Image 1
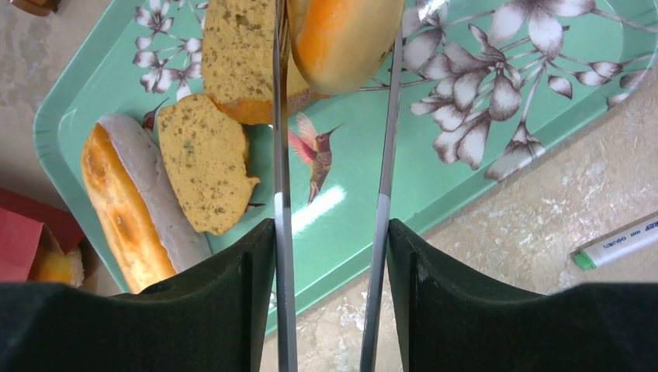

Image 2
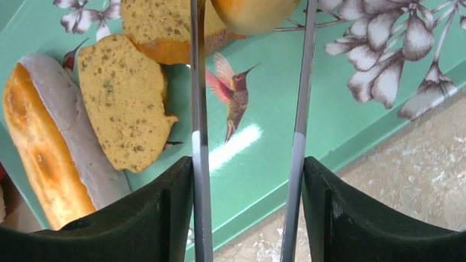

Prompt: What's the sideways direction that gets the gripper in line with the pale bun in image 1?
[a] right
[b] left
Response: b

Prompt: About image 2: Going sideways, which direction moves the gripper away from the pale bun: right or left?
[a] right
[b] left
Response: a

